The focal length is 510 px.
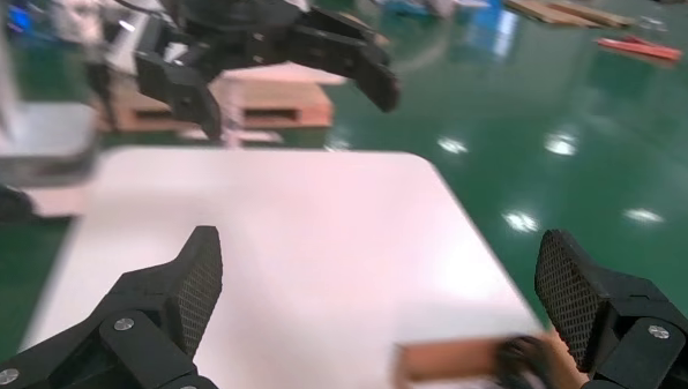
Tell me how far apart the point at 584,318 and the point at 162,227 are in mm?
656

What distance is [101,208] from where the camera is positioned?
72.6 cm

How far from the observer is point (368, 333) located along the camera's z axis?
1.862ft

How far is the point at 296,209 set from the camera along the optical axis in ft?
2.490

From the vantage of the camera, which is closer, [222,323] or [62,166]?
[222,323]

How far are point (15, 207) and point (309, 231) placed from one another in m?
1.286

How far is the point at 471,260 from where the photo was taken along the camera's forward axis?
0.679 m

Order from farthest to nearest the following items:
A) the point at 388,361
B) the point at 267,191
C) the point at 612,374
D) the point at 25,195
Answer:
the point at 25,195 → the point at 267,191 → the point at 388,361 → the point at 612,374

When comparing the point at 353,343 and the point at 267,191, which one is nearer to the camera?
the point at 353,343

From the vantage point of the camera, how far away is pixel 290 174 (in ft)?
2.750

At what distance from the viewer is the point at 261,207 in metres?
0.757

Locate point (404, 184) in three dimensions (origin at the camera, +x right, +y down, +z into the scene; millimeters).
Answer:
(100, -17, 835)

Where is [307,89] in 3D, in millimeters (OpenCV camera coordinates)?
(-160, -461, 2237)

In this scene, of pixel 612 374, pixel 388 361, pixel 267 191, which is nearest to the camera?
pixel 612 374

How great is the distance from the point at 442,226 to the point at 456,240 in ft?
0.117

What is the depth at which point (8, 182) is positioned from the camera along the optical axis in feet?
5.089

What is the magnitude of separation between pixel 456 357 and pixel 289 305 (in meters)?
0.207

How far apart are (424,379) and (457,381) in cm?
3.4

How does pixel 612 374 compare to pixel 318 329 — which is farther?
pixel 318 329

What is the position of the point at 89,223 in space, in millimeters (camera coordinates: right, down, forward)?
(-352, 40, 697)

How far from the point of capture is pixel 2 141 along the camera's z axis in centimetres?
153.8

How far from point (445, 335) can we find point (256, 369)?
0.701 feet

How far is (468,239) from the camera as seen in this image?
2.359 ft
